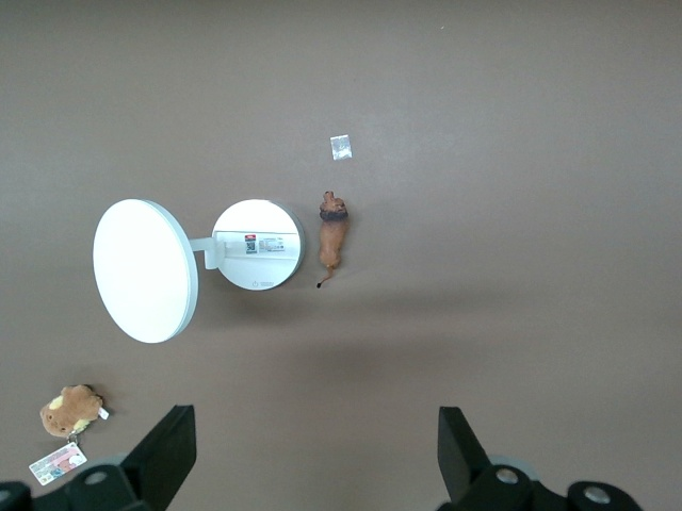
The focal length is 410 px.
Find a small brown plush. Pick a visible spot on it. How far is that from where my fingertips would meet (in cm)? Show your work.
Where the fingertips would meet: at (318, 416), depth ≈ 16.4 cm
Small brown plush: at (69, 412), depth ≈ 57.7 cm
Ahead = object depth - fingertip depth = 57.7 - 16.4 = 41.3 cm
Right of the fingertips ≈ -37.7 cm
Down from the fingertips ≈ 15.3 cm
Total distance = √(ahead² + right² + down²) = √(41.3² + (-37.7)² + 15.3²) = 58.0 cm
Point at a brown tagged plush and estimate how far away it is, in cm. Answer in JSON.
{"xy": [333, 210], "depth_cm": 48.2}
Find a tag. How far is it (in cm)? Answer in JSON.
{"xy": [58, 463], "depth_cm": 62.0}
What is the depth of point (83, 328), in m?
0.595
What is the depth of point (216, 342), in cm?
58.3
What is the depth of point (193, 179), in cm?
55.8
